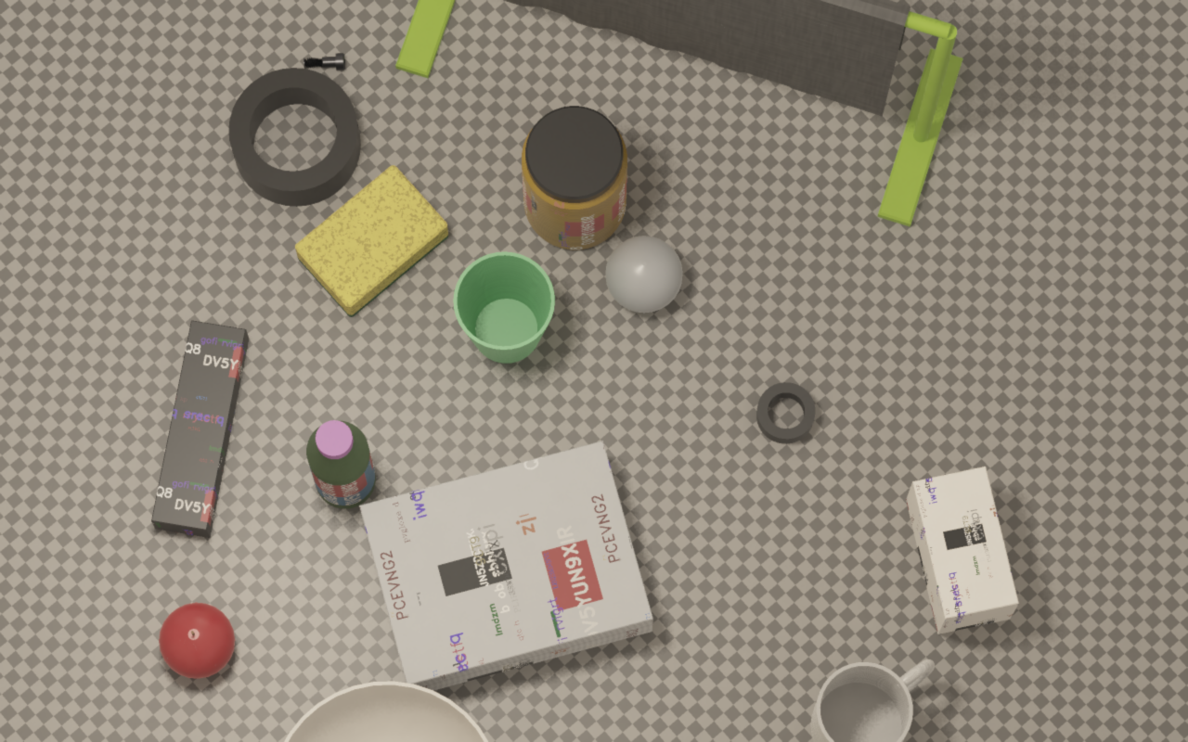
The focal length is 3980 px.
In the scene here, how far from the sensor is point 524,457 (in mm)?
3435

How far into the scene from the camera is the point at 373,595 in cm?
340.6

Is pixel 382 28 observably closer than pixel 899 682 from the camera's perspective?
No

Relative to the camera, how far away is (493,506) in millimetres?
3362

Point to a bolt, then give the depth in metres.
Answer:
[327,62], 3.508 metres

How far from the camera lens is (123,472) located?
3.432 meters

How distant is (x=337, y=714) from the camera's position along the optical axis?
3.335 meters

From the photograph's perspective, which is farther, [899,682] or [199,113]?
[199,113]

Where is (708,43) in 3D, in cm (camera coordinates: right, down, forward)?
(9.8, -27.9, 339.1)

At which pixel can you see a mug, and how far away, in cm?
(866,703), 338.0 cm

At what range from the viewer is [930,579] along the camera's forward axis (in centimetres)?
337.0

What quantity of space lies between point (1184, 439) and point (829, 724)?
0.398 metres

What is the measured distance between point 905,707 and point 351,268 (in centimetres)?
60.8

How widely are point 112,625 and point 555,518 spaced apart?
392 mm

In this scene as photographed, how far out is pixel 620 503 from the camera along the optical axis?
11.035 feet

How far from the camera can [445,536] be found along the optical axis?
11.010ft

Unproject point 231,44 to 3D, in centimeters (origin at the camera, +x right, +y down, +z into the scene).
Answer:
(-32.1, -28.9, 352.5)

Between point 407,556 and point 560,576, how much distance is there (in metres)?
0.129
